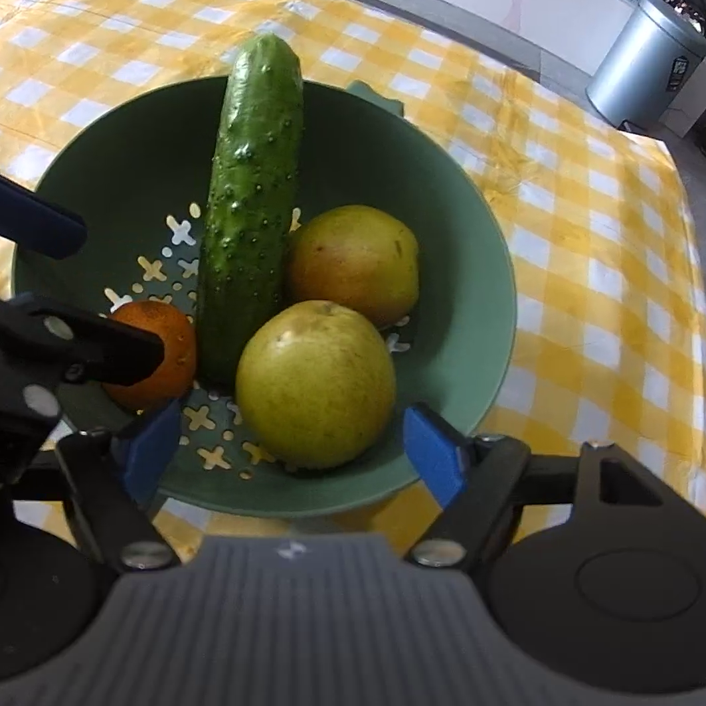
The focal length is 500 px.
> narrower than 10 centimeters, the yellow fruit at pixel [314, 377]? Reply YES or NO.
YES
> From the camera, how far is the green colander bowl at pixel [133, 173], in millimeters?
roughly 223 millimeters
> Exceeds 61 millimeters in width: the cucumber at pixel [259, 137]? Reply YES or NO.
NO
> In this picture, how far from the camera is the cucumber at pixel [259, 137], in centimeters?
roughly 19.4 centimeters
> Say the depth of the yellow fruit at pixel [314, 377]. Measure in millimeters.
roughly 172 millimeters
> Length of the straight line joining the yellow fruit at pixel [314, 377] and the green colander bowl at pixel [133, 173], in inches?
roughly 5.1 inches
